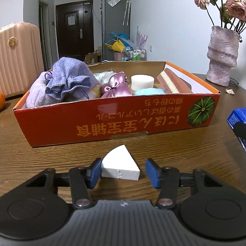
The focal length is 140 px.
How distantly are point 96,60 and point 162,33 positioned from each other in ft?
9.506

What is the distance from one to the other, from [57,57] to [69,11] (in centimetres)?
160.6

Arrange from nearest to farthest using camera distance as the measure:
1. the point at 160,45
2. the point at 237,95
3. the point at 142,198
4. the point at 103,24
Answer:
the point at 142,198
the point at 237,95
the point at 160,45
the point at 103,24

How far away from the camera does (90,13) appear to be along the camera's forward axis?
3327 mm

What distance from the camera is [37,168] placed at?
16.1 centimetres

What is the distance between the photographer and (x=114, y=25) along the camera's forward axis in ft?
7.670

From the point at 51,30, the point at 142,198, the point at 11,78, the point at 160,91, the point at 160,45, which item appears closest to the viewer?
the point at 142,198

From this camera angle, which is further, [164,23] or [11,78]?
[164,23]

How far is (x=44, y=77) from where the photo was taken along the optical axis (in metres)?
0.183

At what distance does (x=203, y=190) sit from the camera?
62 mm

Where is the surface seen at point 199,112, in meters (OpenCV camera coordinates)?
(0.128, -0.018, 0.210)

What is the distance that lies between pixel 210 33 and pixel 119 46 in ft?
6.100

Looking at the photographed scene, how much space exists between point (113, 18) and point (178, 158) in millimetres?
2979

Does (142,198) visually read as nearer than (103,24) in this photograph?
Yes

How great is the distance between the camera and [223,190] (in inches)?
2.23

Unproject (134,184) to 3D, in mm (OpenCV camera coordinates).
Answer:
(13, 70, 150)

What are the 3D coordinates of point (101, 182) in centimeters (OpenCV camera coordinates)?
(-2.6, 6.8, 15.2)

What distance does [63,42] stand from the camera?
371.3cm

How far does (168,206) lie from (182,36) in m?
1.295

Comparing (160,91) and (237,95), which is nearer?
(160,91)

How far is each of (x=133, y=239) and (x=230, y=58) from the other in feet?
1.950

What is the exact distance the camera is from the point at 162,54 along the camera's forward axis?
139.0 cm

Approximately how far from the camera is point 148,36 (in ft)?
5.416
